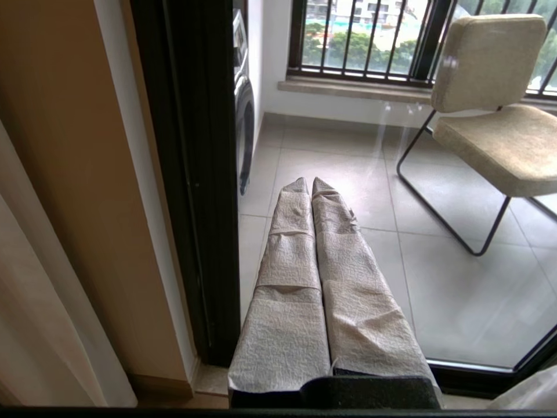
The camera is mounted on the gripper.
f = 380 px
[request] Give the depth of the spot at pixel (14, 249) relative to the camera.
Options: 97.7 cm | 54.2 cm
[reply] 54.2 cm
[request] Depth to the spot at pixel (535, 132), please.
Options: 61.0 cm | 38.1 cm | 157.0 cm | 97.9 cm
[reply] 157.0 cm
[request] What depth does the camera see the spot at pixel (400, 49) at?
Options: 430.5 cm | 203.0 cm | 1935.4 cm | 912.8 cm
[reply] 203.0 cm
[request] Estimate the distance from the camera to the spot at pixel (369, 196).
Options: 368.2 cm | 181.0 cm
[reply] 181.0 cm
[request] Guess how far the spot at pixel (137, 62) is from the lens.
Options: 87.0 cm | 138.0 cm | 219.1 cm | 54.8 cm
[reply] 54.8 cm
[request] Depth reading at the spot at pixel (82, 76)?
Options: 22.6 cm | 48.7 cm | 105.0 cm | 226.3 cm
[reply] 48.7 cm
